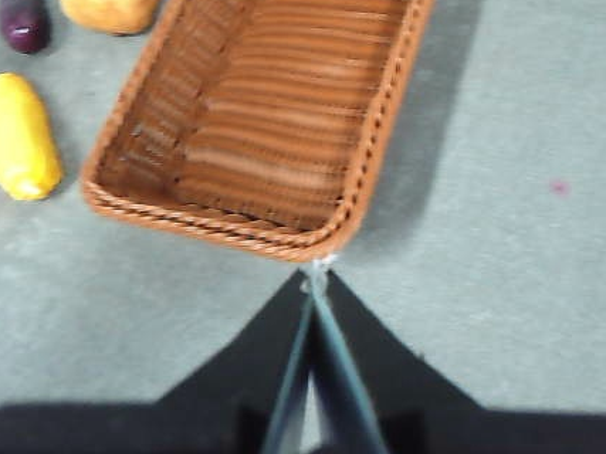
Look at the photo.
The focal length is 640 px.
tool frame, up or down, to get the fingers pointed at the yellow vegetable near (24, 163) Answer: down
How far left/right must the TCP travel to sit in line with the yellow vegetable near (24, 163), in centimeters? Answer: 21.9 cm left
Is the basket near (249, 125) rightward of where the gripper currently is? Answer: no
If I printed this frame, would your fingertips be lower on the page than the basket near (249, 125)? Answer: yes
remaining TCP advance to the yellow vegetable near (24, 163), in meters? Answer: around 0.337 m
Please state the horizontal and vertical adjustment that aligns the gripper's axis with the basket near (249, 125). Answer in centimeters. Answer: 5.4 cm left and 7.4 cm down
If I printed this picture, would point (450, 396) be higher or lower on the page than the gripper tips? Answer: lower
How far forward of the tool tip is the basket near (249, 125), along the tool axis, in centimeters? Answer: around 34.0 cm
